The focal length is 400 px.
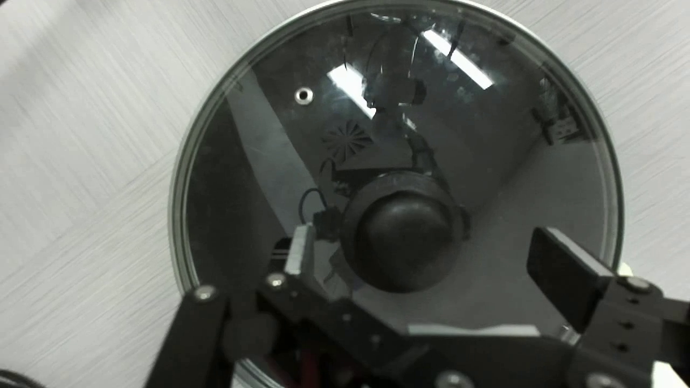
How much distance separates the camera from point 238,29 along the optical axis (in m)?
0.321

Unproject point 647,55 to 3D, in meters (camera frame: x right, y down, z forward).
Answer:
(0.235, -0.110, 0.309)

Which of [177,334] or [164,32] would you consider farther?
[164,32]

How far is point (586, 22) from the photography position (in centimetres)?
30.9

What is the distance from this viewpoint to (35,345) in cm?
36.0

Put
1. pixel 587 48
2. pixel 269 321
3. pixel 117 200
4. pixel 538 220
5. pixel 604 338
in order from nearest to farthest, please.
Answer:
pixel 604 338
pixel 269 321
pixel 538 220
pixel 587 48
pixel 117 200

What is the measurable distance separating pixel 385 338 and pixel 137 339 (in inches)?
13.61

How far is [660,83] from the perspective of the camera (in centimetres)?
31.1

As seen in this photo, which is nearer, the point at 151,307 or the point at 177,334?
the point at 177,334

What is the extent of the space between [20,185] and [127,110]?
0.119 m

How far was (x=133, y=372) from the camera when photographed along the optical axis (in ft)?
1.177

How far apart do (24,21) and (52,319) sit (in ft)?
0.847

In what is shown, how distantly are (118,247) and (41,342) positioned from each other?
4.70 inches

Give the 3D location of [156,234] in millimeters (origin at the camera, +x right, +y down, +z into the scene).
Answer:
(-164, 34, 342)

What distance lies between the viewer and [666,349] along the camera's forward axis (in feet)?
0.374

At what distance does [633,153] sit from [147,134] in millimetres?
398

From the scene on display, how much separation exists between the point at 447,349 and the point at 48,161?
1.244 feet

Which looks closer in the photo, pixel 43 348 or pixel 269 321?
pixel 269 321

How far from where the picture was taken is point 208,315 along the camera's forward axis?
101 mm

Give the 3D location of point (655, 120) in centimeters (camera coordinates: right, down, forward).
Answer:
(24.6, -6.0, 31.5)

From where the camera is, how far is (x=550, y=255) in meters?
0.144

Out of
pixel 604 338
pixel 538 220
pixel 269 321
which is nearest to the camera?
pixel 604 338

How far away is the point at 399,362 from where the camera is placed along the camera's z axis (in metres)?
0.079
